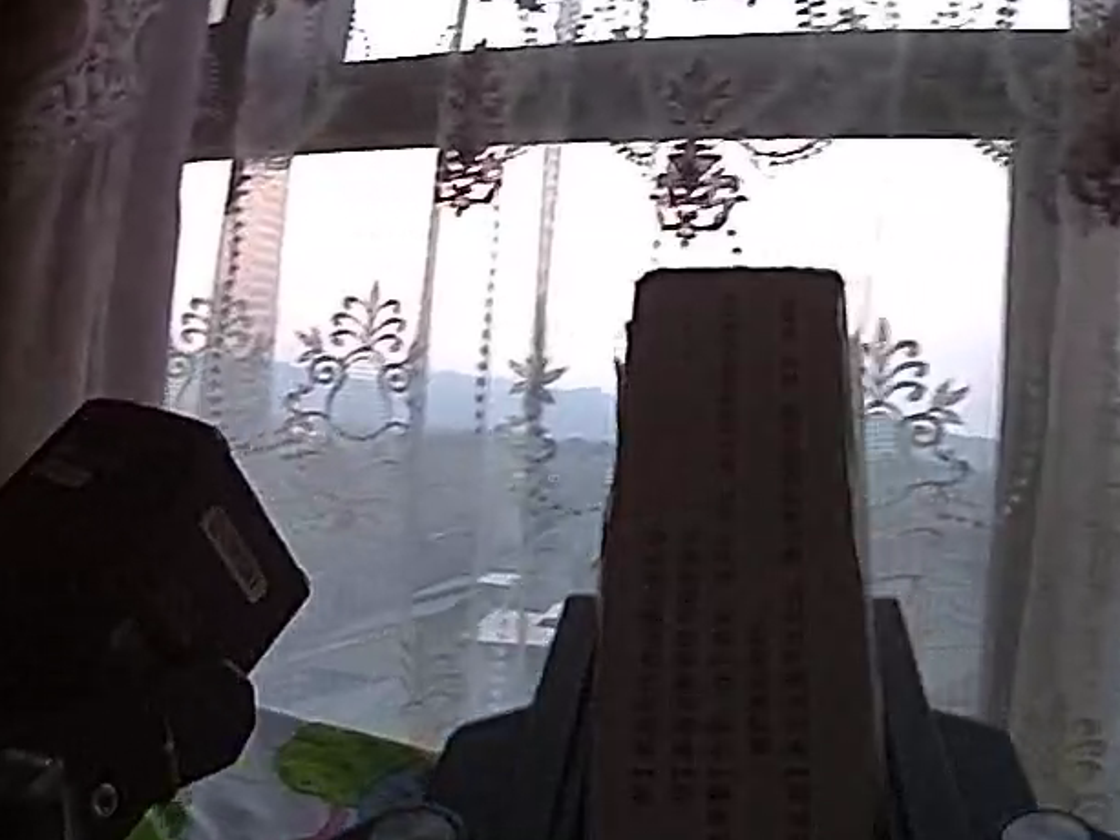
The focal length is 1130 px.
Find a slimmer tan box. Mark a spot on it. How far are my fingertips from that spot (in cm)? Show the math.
Where the fingertips would meet: pixel (740, 644), depth ~ 12.9 cm
Slimmer tan box: pixel (733, 603), depth ~ 9.6 cm
Forward = object depth - fingertip depth = 9.6 - 12.9 = -3.3 cm
Right of the fingertips ~ -0.1 cm
Down from the fingertips ~ -1.3 cm
Total distance = sqrt(forward**2 + right**2 + down**2) = sqrt((-3.3)**2 + (-0.1)**2 + (-1.3)**2) = 3.5 cm
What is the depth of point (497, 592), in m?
0.782
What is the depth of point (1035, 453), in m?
0.704
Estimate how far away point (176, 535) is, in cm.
15.5
